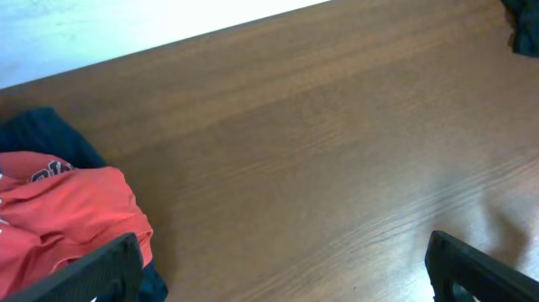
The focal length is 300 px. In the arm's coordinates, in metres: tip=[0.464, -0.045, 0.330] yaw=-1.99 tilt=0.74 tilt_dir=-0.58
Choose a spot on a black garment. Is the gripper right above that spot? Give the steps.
Black garment: at (36, 133)
Where the gripper would land: (249, 231)
Error right in the image: about -0.268 m
Error up in the image: about 0.114 m
Image right, in the arm's axes = (cos(yaw), sin(yaw)) = (cos(-1.99), sin(-1.99)) = (-0.407, -0.913)
Image up, in the arm's axes = (-sin(yaw), cos(yaw)) = (0.913, -0.407)
Move = error right * image right + error up * image up = -0.268 * (-0.407, -0.913) + 0.114 * (0.913, -0.407) = (0.213, 0.198) m
Target = tip + move = (0.464, -0.045) + (0.213, 0.198) = (0.677, 0.153) m
Length of the move = sqrt(0.213^2 + 0.198^2) = 0.291 m
Lined up (within 0.02 m)? 0.291 >= 0.02, so no
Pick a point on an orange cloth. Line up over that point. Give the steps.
Orange cloth: at (66, 208)
Where the gripper would land: (249, 231)
Error right in the image: about -0.187 m
Error up in the image: about 0.021 m
Image right, in the arm's axes = (cos(yaw), sin(yaw)) = (cos(-1.99), sin(-1.99)) = (-0.407, -0.913)
Image up, in the arm's axes = (-sin(yaw), cos(yaw)) = (0.913, -0.407)
Move = error right * image right + error up * image up = -0.187 * (-0.407, -0.913) + 0.021 * (0.913, -0.407) = (0.095, 0.162) m
Target = tip + move = (0.464, -0.045) + (0.095, 0.162) = (0.559, 0.117) m
Length of the move = sqrt(0.095^2 + 0.162^2) = 0.188 m
Lined up before the move (within 0.02 m)? 0.188 >= 0.02, so no
